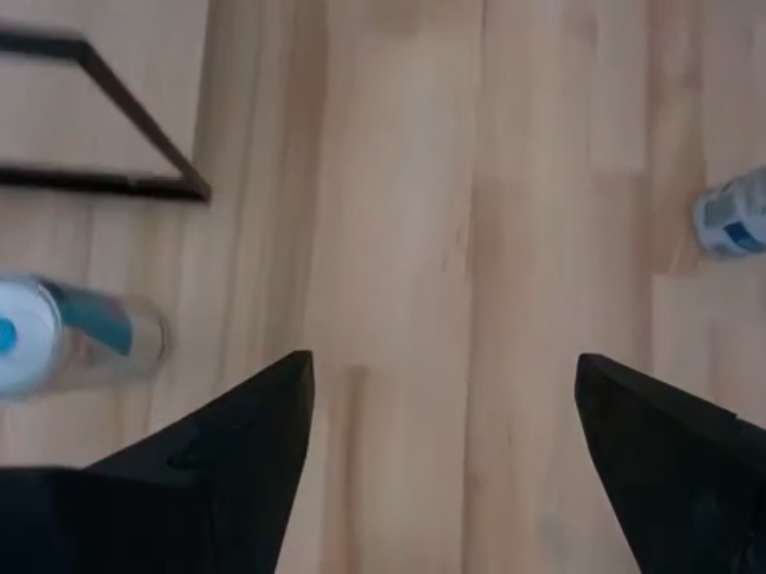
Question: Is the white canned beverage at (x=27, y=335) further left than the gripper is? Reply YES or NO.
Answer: YES.

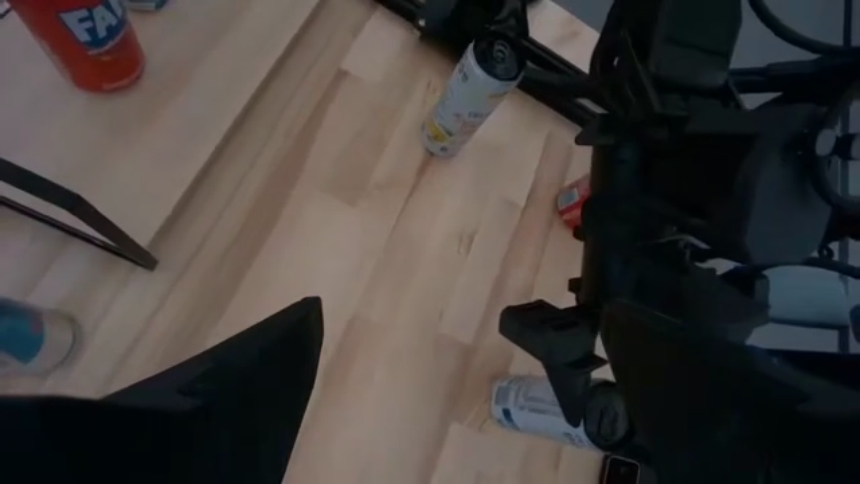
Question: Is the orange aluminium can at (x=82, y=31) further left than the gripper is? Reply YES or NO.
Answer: YES.

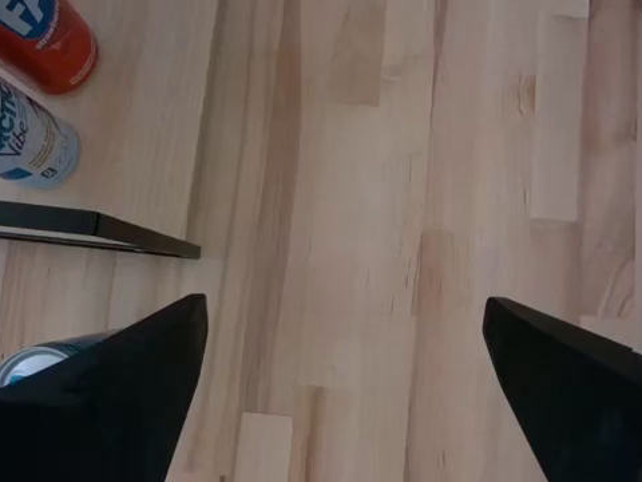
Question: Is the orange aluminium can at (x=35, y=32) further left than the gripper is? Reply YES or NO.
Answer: YES.

